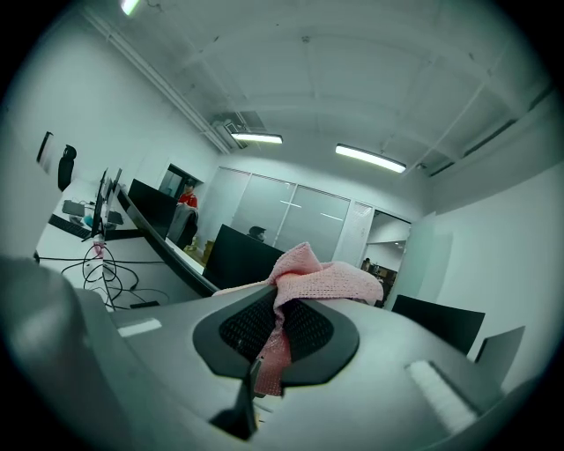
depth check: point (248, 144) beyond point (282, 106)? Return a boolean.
True
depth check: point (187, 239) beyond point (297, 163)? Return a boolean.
False
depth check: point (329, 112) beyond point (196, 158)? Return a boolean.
False
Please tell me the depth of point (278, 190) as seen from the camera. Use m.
About 2.85 m
